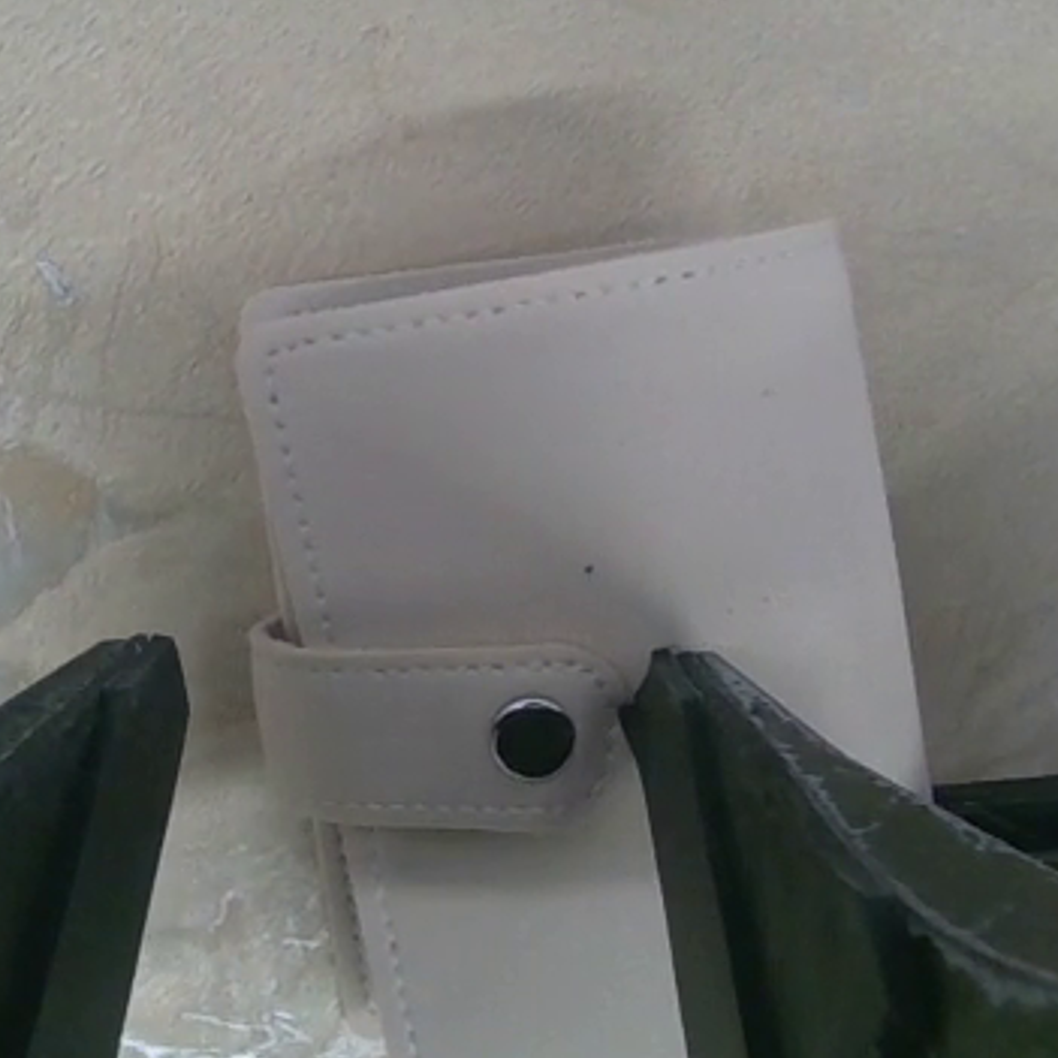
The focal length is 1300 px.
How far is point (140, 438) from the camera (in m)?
0.17
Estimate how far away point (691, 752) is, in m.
0.12
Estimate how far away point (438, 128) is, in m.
0.17
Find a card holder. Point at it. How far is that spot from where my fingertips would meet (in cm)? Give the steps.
Where the fingertips would meet: pixel (408, 673), depth ≈ 14.8 cm
Card holder: pixel (568, 465), depth ≈ 14.6 cm
Ahead = object depth - fingertip depth = 14.6 - 14.8 = -0.2 cm
Right of the fingertips ≈ 1.8 cm
Down from the fingertips ≈ -2.4 cm
Straight-line distance = √(ahead² + right² + down²) = √((-0.2)² + 1.8² + (-2.4)²) = 3.0 cm
